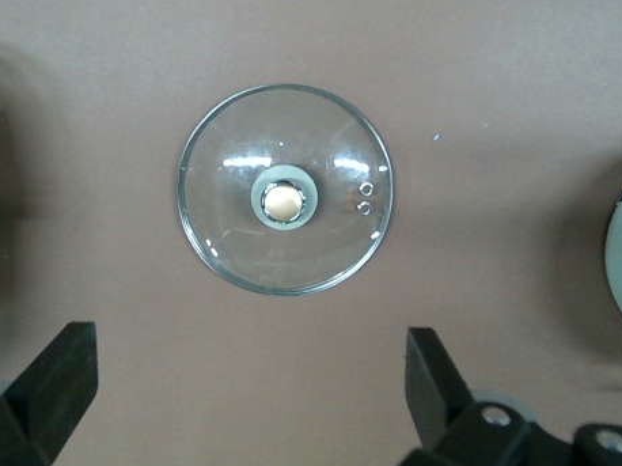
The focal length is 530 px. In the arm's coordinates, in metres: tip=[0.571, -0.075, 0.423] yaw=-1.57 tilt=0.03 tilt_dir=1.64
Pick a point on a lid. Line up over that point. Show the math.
Lid: pixel (285, 174)
Spot straight below the gripper: (287, 185)
Error right in the image ≈ -0.003 m
Error up in the image ≈ 0.009 m
Image right, in the arm's axes = (cos(yaw), sin(yaw)) = (cos(-1.57), sin(-1.57)) = (0.001, -1.000)
Image up, in the arm's axes = (-sin(yaw), cos(yaw)) = (1.000, 0.001)
Move = error right × image right + error up × image up = -0.003 × (0.001, -1.000) + 0.009 × (1.000, 0.001) = (0.009, 0.003) m
New position = tip + move = (0.571, -0.075) + (0.009, 0.003) = (0.580, -0.072) m
Length of the move = √(0.009² + 0.003²) = 0.009 m
Lined up before moving (within 0.02 m)? 0.009 < 0.02, so yes
